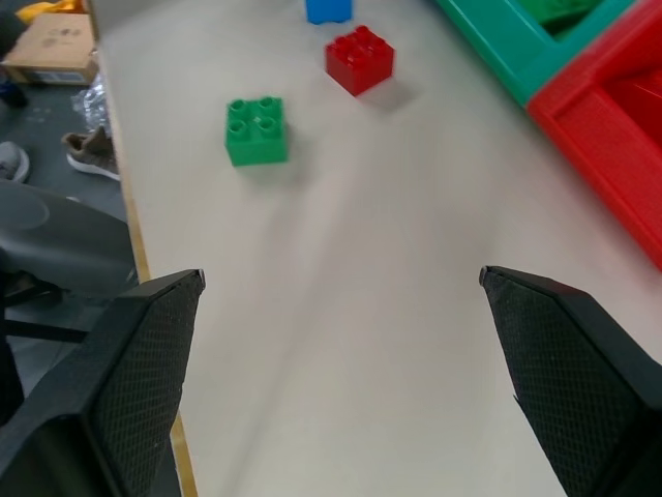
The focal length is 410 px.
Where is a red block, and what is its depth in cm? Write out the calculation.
Position in the image: (359, 57)
Edges: (332, 76), (387, 43)
Span in pixels = √((387 − 332)² + (76 − 43)²) = 64 px
Real span ≈ 4.1 cm
Distance from the camera = focal length × real span / span in pixels = 410 × 4.1 / 64 = 26.3 cm
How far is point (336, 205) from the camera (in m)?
0.226
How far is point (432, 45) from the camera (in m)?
0.279
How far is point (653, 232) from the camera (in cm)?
17.6
